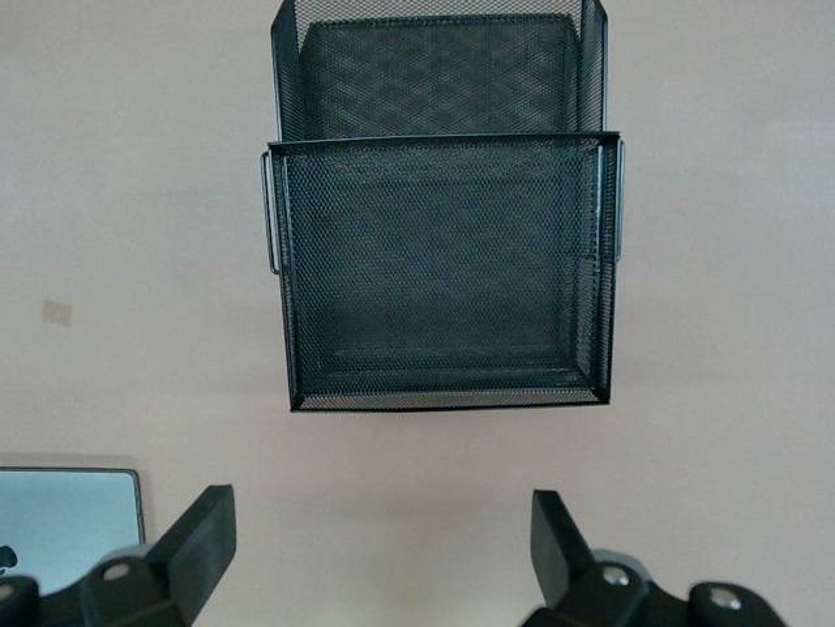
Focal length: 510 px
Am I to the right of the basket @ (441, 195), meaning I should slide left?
No
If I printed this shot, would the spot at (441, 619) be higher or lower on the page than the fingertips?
Lower
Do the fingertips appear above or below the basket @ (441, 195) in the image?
Below
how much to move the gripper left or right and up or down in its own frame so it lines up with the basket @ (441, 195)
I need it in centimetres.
3.5 cm right; 13.9 cm up
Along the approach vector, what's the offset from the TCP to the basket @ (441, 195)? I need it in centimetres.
Approx. 35.4 cm
